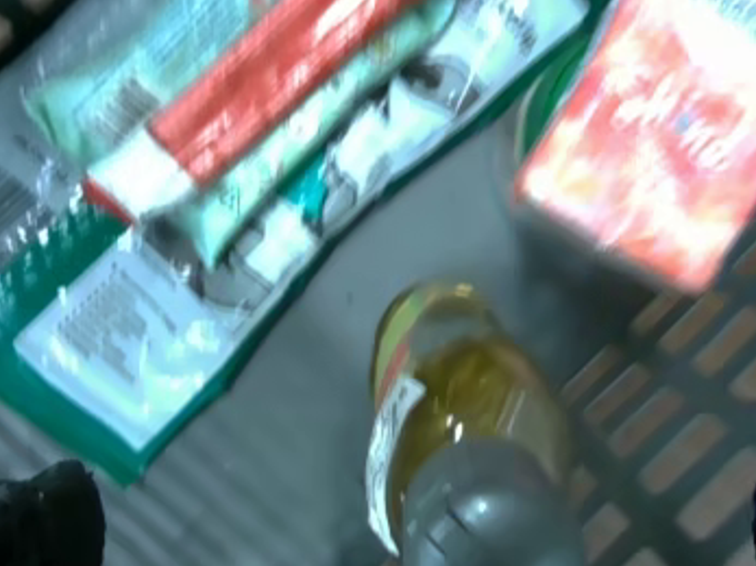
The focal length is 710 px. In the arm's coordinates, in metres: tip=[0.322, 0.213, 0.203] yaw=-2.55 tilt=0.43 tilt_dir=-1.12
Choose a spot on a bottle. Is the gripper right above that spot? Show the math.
Bottle: at (471, 517)
Going straight down, the gripper lands at: (426, 413)
Error right in the picture ≈ 0.007 m
Error up in the picture ≈ -0.012 m
Picture right, in the arm's axes = (cos(yaw), sin(yaw)) = (cos(-2.55), sin(-2.55)) = (-0.830, -0.558)
Picture up, in the arm's axes = (-sin(yaw), cos(yaw)) = (0.558, -0.830)
Move = error right · picture right + error up · picture up = 0.007 · (-0.830, -0.558) + (-0.012) · (0.558, -0.830) = (-0.013, 0.006) m
Goal = tip + move = (0.322, 0.213) + (-0.013, 0.006) = (0.309, 0.219) m
Distance to move = √((-0.013)² + 0.006²) = 0.014 m
Lined up (within 0.02 m)? 0.014 < 0.02, so yes
